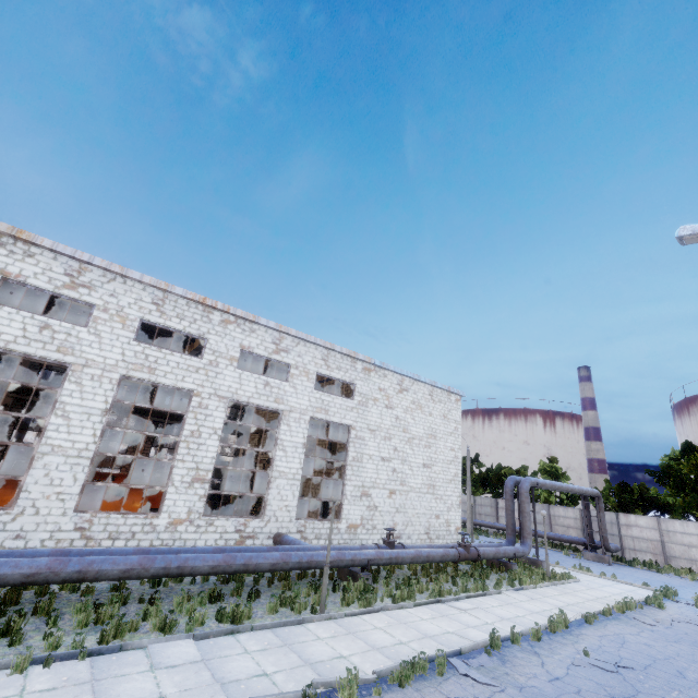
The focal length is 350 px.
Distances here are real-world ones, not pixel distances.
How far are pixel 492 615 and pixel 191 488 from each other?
1248 cm

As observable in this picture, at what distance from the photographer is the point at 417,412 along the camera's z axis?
24.1 m

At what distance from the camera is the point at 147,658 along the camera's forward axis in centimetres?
732

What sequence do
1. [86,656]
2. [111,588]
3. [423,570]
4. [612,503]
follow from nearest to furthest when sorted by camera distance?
1. [86,656]
2. [111,588]
3. [423,570]
4. [612,503]

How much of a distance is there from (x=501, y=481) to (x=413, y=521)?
87.0ft

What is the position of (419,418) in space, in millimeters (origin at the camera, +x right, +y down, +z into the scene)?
(4866, 4790, 24141)

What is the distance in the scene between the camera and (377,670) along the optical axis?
7.59 meters

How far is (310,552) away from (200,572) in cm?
397

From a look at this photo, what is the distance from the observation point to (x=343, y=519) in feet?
61.7

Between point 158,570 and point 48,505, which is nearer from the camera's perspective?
point 158,570

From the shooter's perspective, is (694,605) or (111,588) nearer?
(111,588)

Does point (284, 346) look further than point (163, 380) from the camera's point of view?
Yes

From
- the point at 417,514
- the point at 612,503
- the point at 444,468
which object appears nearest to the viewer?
the point at 417,514

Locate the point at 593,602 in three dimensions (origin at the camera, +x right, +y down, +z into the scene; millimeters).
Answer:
(10902, 11290, 15539)

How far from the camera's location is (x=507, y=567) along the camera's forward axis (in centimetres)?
1975

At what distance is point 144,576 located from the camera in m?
9.70

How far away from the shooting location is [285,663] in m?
7.71

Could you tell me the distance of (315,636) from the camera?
920cm

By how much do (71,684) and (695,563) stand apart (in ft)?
128

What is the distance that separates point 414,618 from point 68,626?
9478 millimetres

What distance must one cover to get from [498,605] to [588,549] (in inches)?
817

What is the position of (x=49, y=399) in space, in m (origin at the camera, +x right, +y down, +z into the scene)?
(-22.16, 3.75, 25.83)

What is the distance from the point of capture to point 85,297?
14008 millimetres
